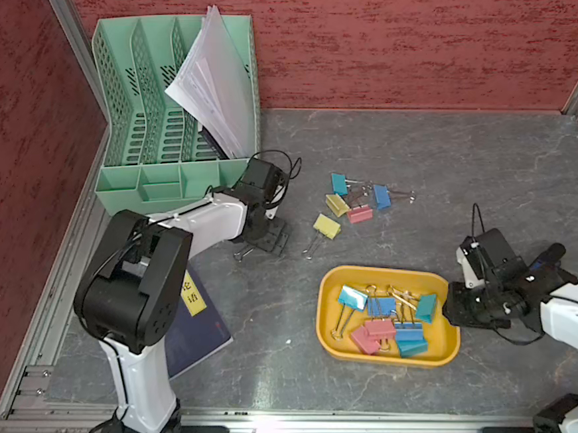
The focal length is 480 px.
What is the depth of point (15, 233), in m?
0.887
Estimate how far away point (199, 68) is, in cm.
92.0
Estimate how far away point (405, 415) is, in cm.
80.3
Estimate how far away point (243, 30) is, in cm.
106.2
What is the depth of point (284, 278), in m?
0.950
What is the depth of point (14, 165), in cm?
88.1
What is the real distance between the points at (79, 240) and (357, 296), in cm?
60.0
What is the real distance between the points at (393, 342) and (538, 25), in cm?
74.8
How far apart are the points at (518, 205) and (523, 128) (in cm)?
24.1
